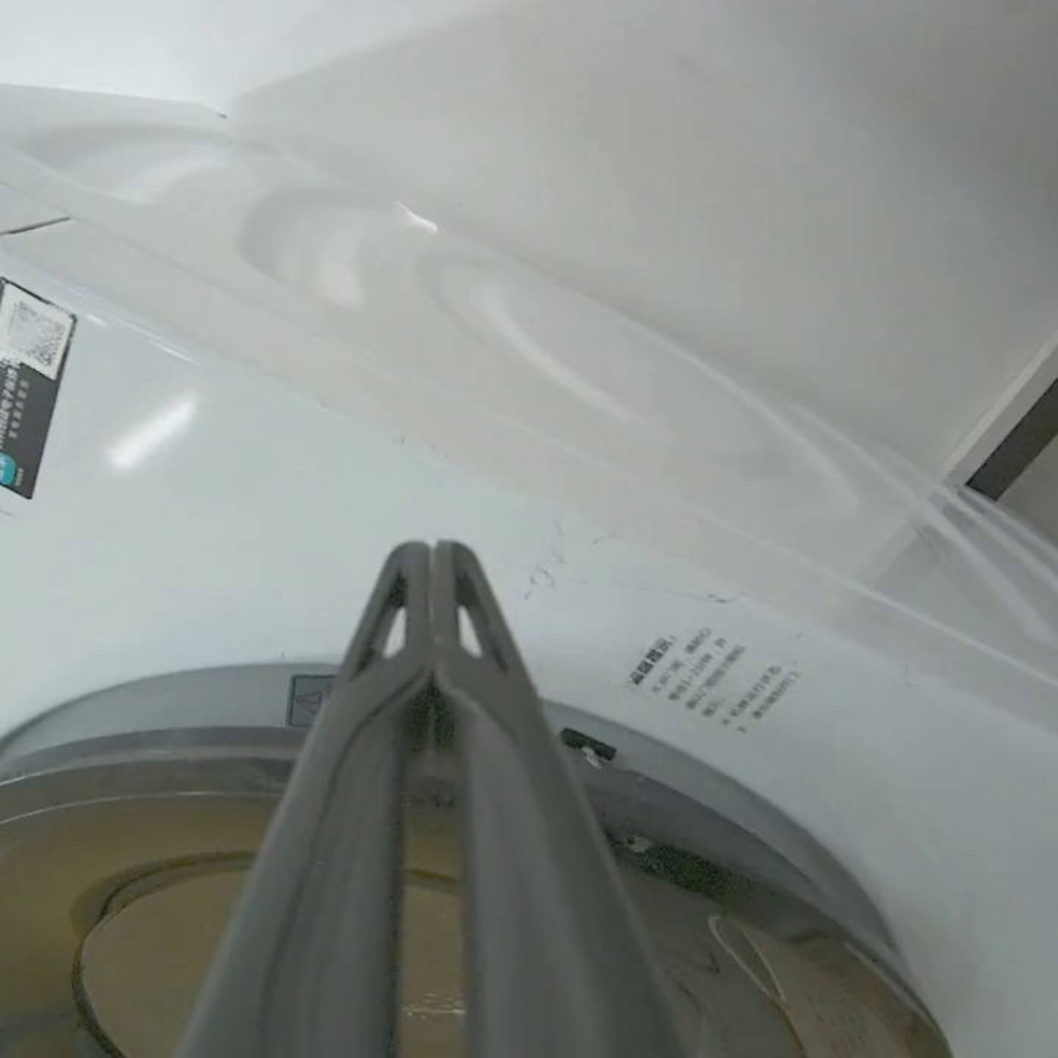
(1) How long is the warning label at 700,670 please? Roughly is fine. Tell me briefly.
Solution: It measures roughly 47 mm.
